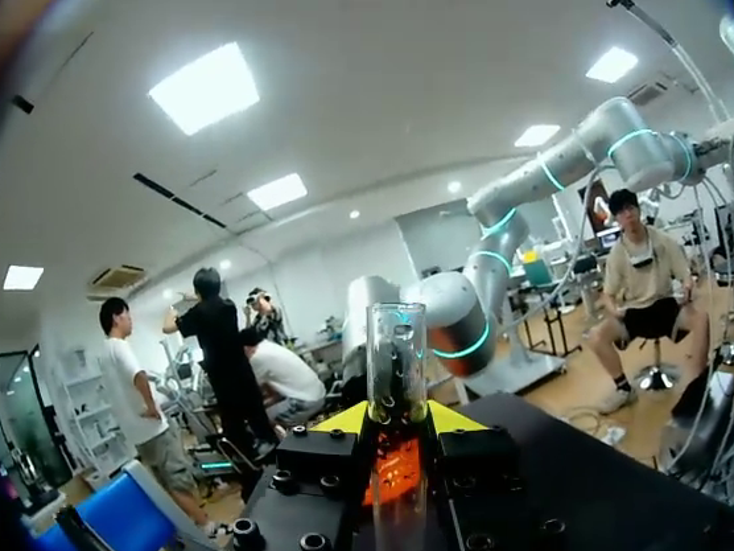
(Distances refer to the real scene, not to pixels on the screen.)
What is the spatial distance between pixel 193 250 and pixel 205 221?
86.0 cm

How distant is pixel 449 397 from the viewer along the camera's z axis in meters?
2.37

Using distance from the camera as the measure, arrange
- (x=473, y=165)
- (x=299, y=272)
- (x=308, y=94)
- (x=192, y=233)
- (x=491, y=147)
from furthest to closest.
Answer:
1. (x=299, y=272)
2. (x=473, y=165)
3. (x=491, y=147)
4. (x=192, y=233)
5. (x=308, y=94)

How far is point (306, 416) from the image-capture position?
6.250ft

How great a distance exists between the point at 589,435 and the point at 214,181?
2.94m

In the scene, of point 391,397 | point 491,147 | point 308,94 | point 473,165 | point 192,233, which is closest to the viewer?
point 391,397

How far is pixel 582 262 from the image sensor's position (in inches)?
94.53

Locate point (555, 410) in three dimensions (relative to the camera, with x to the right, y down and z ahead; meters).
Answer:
(1.241, 0.884, 1.399)

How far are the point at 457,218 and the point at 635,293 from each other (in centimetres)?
463.3

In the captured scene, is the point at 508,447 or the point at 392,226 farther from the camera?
the point at 392,226

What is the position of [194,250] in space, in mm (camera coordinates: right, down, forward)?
(-2503, -409, 3509)

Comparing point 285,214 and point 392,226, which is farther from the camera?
point 392,226

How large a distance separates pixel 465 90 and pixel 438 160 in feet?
5.14

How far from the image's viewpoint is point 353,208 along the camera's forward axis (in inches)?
167.08

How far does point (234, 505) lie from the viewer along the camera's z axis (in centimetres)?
139.2

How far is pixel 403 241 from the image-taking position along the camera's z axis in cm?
540.1

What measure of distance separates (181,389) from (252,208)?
2204 millimetres

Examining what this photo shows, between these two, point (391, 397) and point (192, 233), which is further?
point (192, 233)

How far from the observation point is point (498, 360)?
254.8 centimetres

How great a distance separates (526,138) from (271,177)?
11.369 feet

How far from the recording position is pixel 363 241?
5.33 meters

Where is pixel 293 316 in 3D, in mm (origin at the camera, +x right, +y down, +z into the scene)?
(-1371, 742, 5067)

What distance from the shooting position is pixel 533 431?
40.4 cm
